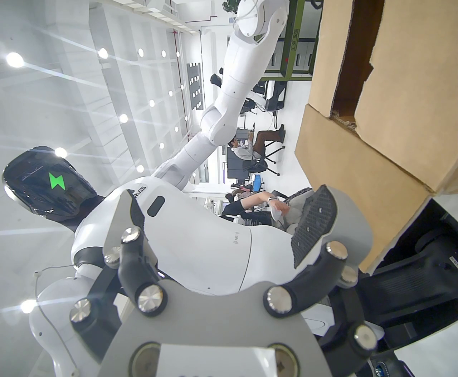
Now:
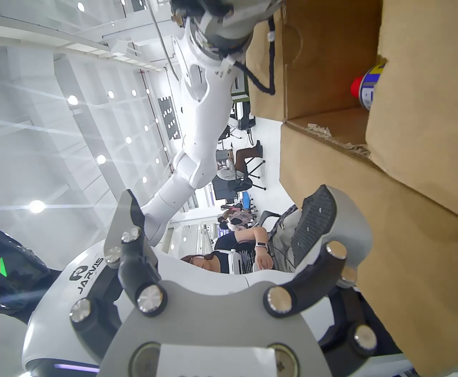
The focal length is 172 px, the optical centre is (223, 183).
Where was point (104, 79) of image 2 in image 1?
[136, 36]
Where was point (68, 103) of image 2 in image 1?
[99, 56]
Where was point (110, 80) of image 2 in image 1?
[142, 38]
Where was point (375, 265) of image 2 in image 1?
hidden
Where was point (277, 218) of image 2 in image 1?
[283, 199]
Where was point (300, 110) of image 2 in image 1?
hidden
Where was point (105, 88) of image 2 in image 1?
[136, 45]
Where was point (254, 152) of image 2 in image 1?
[275, 136]
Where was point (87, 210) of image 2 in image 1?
[105, 165]
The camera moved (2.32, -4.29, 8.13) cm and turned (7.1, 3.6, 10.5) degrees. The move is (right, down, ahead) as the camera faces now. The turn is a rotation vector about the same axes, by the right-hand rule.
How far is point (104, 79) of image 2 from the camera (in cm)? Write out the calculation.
In image 1: (136, 36)
Lens distortion: too large to triangulate
Estimated depth: about 442.4 cm
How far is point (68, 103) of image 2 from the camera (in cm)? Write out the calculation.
In image 1: (99, 56)
Lens distortion: too large to triangulate
Estimated depth: about 360.0 cm
